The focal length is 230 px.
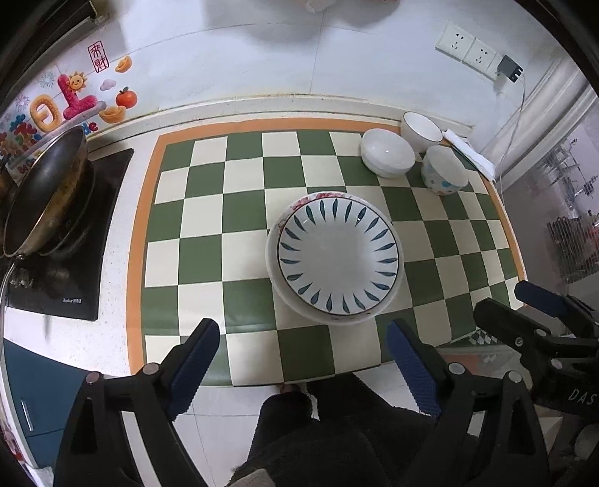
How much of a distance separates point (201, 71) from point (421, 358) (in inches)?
22.39

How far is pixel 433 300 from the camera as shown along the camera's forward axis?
35.2cm

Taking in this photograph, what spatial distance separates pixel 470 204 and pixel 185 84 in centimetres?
72.4

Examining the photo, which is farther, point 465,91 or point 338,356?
point 465,91

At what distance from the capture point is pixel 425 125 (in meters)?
0.475

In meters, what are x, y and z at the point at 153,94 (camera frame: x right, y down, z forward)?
(-0.338, -0.350, 0.378)

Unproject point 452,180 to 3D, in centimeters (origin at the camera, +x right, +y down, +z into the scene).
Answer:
(31.7, -13.5, 39.5)

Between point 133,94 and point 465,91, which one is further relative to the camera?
point 465,91

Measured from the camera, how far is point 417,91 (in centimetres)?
45.0

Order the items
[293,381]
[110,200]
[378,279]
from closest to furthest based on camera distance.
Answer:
[293,381] < [378,279] < [110,200]

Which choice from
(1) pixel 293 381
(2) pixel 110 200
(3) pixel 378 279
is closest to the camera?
(1) pixel 293 381

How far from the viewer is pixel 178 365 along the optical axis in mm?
72

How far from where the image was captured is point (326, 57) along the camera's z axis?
0.376 meters

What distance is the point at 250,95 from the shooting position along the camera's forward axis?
1.494 feet

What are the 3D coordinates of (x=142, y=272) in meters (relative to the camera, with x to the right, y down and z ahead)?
(-0.267, 0.046, 0.326)

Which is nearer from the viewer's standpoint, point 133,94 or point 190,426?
point 133,94

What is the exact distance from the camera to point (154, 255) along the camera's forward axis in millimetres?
340

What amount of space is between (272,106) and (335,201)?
1.025ft

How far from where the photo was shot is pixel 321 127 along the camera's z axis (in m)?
0.485

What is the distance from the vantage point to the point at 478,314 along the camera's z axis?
0.102 m

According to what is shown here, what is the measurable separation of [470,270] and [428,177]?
0.702 feet

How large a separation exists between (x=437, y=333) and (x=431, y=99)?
1.905 feet

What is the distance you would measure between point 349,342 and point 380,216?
202mm
